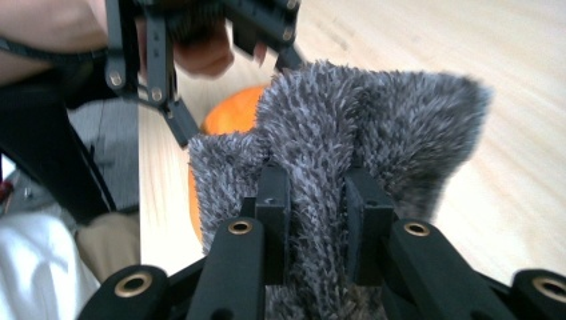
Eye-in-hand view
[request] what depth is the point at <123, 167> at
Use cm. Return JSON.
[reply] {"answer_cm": 125.5}
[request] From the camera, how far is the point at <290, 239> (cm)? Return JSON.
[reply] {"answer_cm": 8.3}
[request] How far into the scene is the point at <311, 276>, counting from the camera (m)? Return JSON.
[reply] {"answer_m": 0.082}
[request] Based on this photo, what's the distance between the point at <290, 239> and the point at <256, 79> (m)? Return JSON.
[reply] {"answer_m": 0.290}
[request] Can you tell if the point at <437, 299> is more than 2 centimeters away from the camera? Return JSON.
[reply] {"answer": true}
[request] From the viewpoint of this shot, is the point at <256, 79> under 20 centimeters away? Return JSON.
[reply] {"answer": false}
